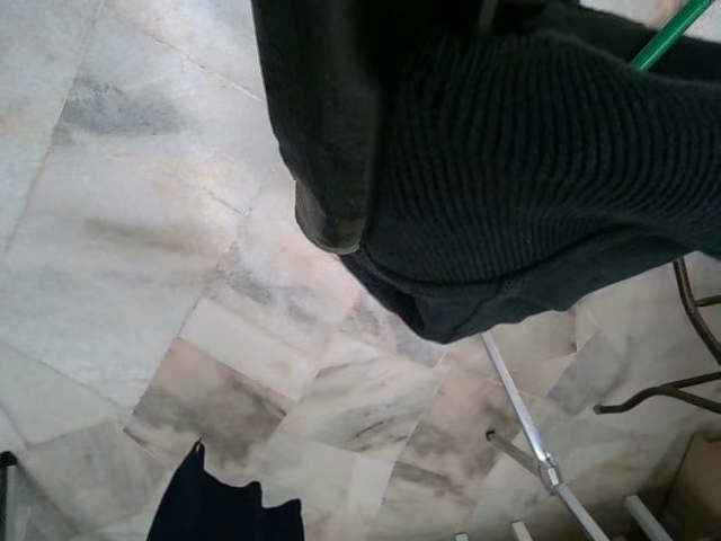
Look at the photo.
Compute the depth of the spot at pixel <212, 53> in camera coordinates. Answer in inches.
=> Approx. 27.0 inches
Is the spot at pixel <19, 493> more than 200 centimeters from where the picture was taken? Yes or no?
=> No
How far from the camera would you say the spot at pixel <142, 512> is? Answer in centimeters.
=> Approx. 114.6 centimeters
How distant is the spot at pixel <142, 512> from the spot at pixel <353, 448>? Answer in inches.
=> Approx. 22.2 inches
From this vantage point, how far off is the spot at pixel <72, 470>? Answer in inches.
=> Approx. 40.9 inches
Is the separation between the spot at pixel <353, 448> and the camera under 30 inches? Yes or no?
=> No
